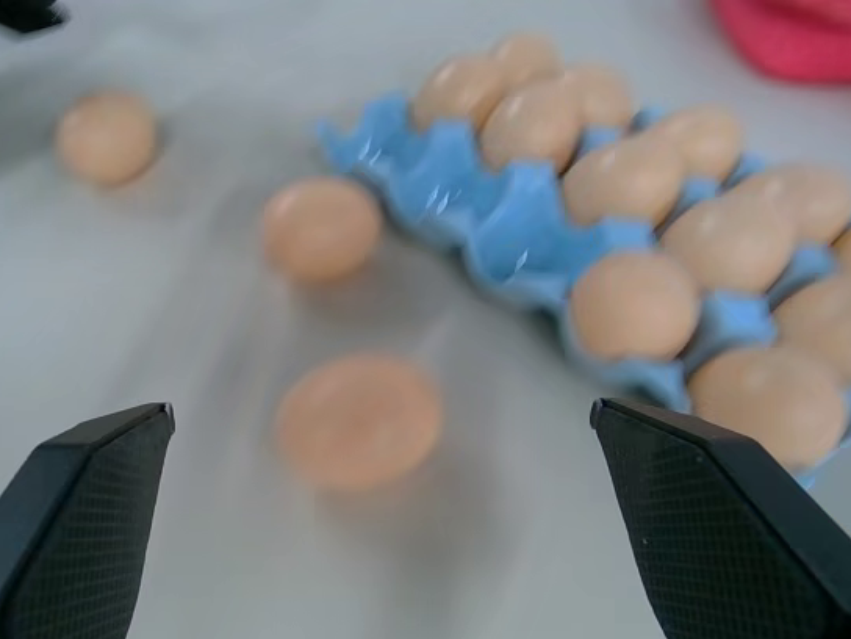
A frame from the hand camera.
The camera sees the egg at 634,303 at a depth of 0.204m.
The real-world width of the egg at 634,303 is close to 0.042m.
